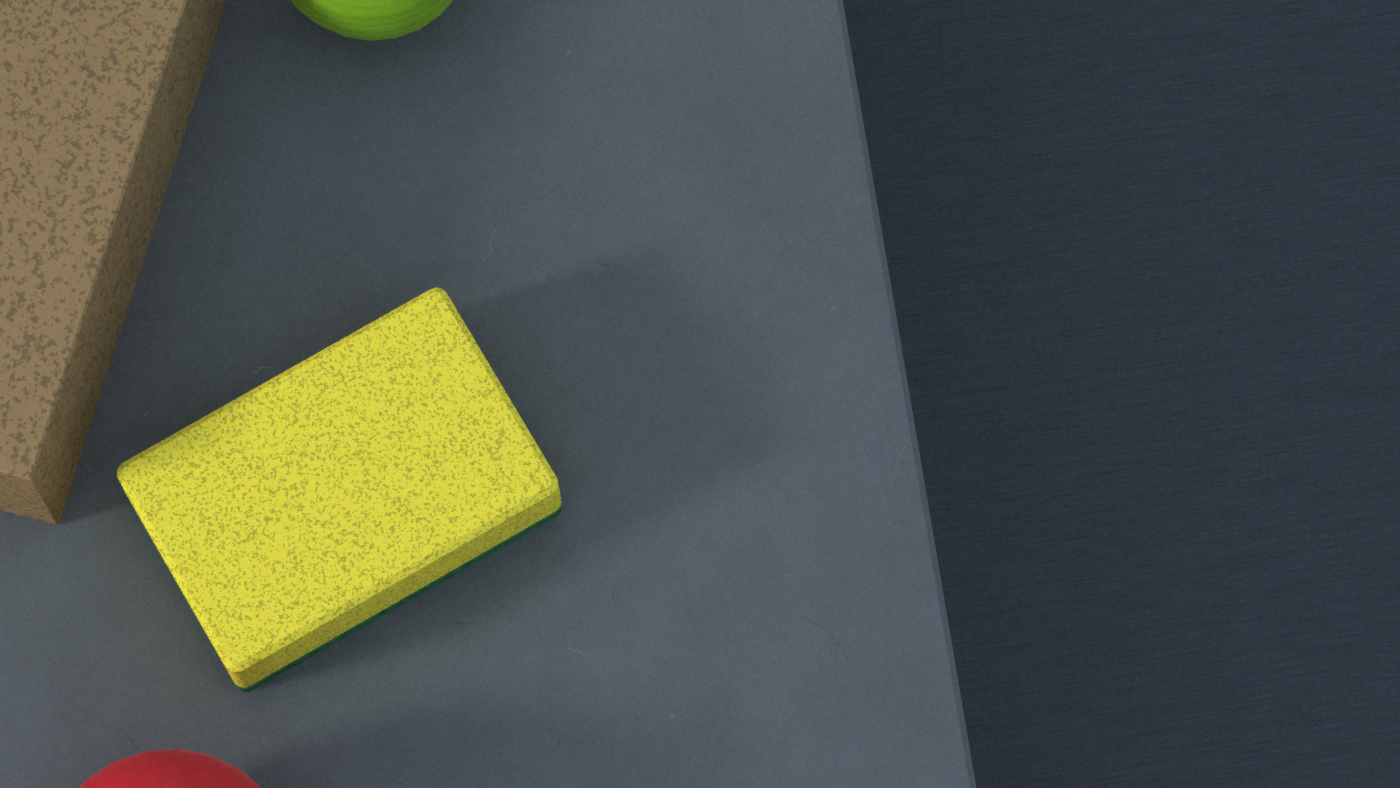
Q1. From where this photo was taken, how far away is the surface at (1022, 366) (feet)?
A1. 7.5 feet.

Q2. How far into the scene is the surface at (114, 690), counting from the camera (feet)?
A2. 5.2 feet.

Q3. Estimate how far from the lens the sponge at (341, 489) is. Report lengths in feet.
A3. 5.1 feet.

